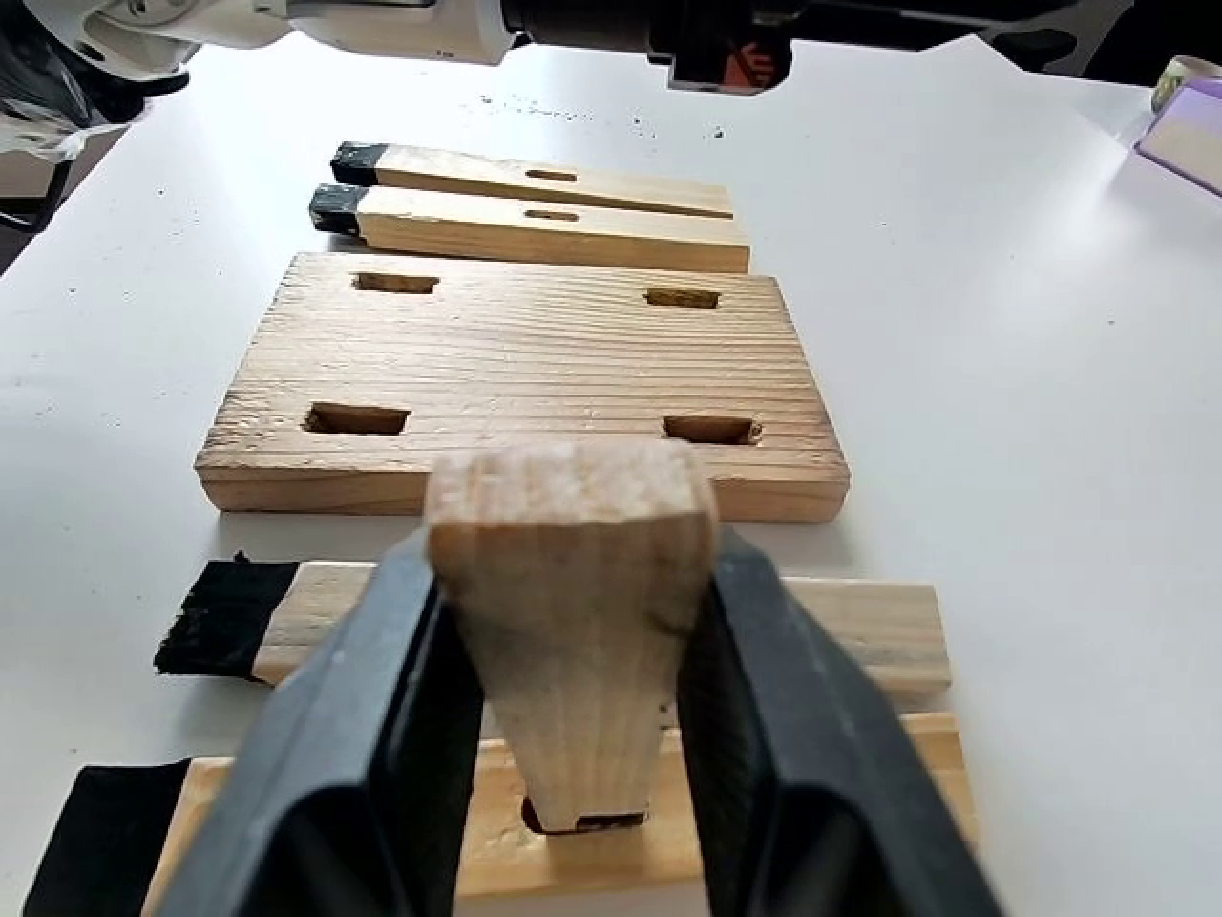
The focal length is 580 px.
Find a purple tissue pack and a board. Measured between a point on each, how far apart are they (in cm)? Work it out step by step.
Purple tissue pack: at (1180, 142), depth: about 46.8 cm
Board: at (388, 363), depth: about 23.7 cm
Offset across the image: about 61.8 cm
Depth offset = 46.8 - 23.7 = 23.1 cm
Straight-line distance = sqrt(offset across the image^2 + depth offset^2) = sqrt(61.8^2 + 23.1^2) = 66.0 cm
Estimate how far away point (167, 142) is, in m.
0.383
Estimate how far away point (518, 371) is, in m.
0.241
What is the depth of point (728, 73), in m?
0.158
